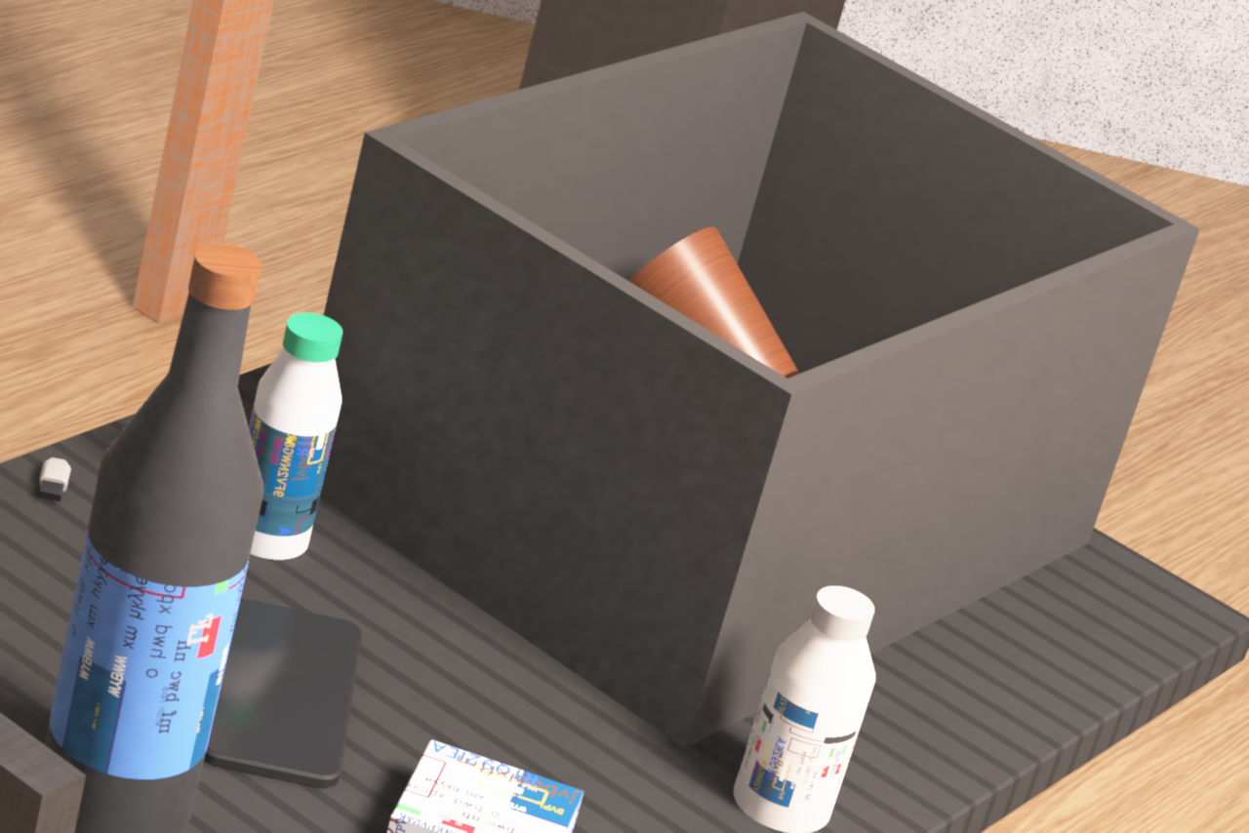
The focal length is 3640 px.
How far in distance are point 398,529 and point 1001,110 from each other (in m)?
2.74

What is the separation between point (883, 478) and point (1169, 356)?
2.31 metres

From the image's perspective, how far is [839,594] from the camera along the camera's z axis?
1.84 metres

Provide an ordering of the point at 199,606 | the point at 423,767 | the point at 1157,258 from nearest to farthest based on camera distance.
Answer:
the point at 199,606
the point at 423,767
the point at 1157,258

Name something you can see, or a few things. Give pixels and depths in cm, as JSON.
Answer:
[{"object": "phone", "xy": [285, 695], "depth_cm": 186.0}]

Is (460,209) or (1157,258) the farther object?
(1157,258)

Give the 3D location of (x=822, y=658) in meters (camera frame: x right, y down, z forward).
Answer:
(0.100, 0.122, 1.834)

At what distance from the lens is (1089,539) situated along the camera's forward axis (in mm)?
2215

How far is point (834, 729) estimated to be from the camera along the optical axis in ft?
6.06

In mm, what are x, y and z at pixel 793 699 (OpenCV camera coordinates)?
(86, 143, 1842)

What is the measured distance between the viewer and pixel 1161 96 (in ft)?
15.20

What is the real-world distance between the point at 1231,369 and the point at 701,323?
2188mm

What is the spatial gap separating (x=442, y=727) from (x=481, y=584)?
4.88 inches

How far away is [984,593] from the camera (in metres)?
2.13

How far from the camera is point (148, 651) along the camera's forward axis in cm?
167.9

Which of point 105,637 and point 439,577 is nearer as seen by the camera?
point 105,637

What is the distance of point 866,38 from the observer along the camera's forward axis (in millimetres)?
4598

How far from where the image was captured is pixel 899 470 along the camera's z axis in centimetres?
195.6
